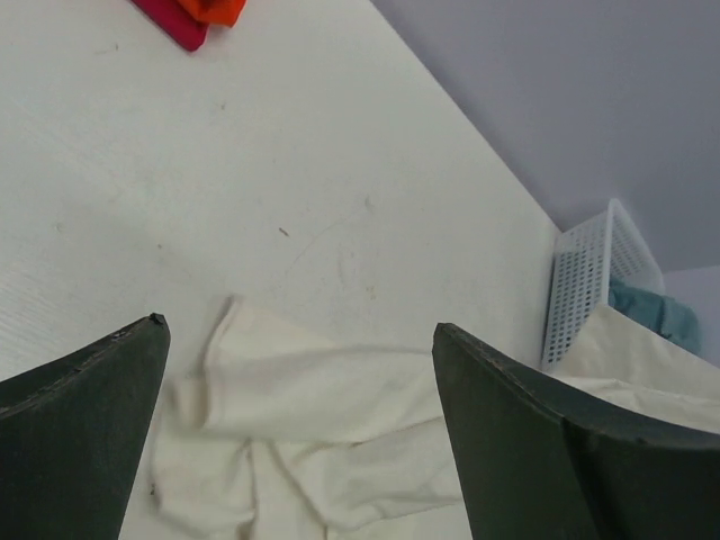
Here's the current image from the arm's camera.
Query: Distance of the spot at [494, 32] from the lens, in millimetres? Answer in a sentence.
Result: The z-distance from the camera to the spot at [494, 32] is 640 millimetres.
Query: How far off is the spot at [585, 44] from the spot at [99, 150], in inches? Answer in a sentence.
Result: distance from the spot at [99, 150] to the spot at [585, 44] is roughly 23.0 inches
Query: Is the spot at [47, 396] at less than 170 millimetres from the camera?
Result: yes
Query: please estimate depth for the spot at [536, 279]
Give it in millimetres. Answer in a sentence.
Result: From the viewpoint of this photo, the spot at [536, 279] is 821 millimetres away.
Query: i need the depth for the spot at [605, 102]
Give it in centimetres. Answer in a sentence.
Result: The camera is separated from the spot at [605, 102] by 69.4 centimetres.
